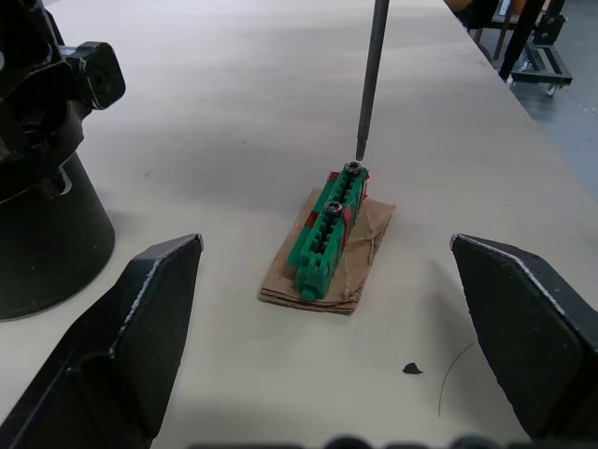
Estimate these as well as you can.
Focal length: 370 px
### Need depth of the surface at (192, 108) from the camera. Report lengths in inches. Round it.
~8 inches

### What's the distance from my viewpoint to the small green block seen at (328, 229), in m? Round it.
~0.11 metres

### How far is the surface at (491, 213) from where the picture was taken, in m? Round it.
~0.13 metres

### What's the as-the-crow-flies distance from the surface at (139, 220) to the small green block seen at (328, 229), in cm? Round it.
~7 centimetres

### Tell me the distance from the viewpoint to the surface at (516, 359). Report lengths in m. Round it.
~0.07 metres

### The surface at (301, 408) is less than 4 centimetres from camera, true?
no

